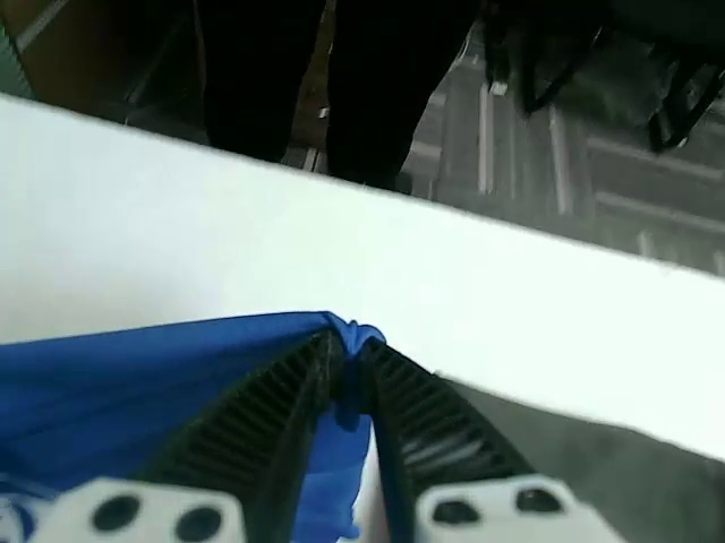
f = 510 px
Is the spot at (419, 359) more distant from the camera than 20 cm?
yes
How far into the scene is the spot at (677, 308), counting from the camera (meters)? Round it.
about 0.38 m
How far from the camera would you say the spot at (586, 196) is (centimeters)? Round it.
about 136 cm
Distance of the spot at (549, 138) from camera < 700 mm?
no
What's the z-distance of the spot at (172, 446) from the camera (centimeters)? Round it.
about 9 cm
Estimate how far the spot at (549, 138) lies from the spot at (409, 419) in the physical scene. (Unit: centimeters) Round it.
about 150 cm
